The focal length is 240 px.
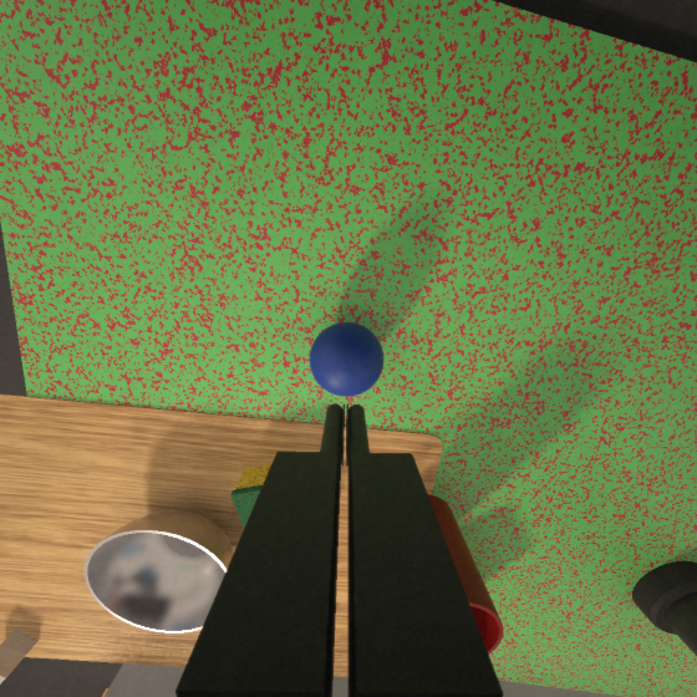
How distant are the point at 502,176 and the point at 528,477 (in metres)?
0.280

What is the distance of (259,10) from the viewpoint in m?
0.154

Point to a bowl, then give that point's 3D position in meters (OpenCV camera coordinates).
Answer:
(159,570), at (-0.207, 0.244, 0.268)

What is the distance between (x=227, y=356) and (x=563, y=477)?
0.355 m

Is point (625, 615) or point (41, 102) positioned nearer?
point (41, 102)

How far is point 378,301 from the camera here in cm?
20.4

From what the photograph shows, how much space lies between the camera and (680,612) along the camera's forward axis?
0.265m

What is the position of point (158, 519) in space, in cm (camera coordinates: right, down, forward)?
(-17.2, 15.5, 22.0)

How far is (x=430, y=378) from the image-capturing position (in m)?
0.222

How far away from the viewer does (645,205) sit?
0.605 feet

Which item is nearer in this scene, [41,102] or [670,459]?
[41,102]

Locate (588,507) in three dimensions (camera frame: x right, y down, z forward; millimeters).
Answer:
(259, 171, 263)

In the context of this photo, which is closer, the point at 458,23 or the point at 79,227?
the point at 458,23

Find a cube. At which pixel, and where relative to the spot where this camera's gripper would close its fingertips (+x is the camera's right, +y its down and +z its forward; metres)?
[14,651], offset (-0.415, 0.348, 0.197)

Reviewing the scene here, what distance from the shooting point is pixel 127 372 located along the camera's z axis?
220 mm

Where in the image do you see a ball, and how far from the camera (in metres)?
(346, 359), 0.159 metres

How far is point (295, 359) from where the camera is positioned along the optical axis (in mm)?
217

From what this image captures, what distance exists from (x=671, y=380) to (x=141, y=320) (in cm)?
47.6

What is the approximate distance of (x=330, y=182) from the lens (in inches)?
7.09

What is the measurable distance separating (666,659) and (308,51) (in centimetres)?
79.5
